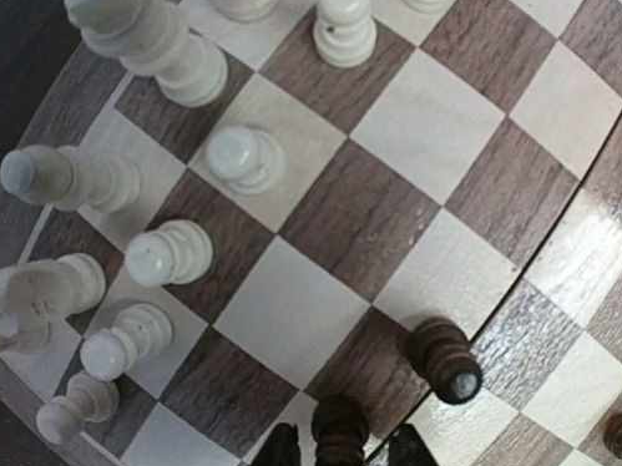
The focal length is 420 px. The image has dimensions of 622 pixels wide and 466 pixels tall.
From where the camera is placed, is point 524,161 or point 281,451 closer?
point 281,451

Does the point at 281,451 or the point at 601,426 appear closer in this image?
the point at 281,451

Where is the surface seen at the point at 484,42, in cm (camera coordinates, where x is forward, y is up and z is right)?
(9.8, 5.1, 4.6)

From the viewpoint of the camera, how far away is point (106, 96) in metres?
0.107

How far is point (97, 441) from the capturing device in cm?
11.5

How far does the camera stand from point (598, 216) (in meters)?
0.099

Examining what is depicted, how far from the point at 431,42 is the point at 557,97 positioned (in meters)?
0.038

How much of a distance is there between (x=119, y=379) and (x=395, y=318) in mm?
83

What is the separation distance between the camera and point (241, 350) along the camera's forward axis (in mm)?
109

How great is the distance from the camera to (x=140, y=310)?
0.104 m

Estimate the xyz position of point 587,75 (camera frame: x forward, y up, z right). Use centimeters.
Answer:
(9.6, 4.5, 7.9)

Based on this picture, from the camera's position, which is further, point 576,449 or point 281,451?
point 576,449

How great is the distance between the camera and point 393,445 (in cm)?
8.7

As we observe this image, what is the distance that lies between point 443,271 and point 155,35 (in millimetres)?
85

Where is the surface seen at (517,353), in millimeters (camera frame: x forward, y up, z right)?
(104, -34, 57)

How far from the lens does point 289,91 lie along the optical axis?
0.339 feet

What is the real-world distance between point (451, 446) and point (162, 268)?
9.3cm

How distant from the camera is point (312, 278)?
0.347ft

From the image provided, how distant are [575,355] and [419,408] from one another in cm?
4.9

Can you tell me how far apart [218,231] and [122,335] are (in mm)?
36

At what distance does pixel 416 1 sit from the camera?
0.096 metres
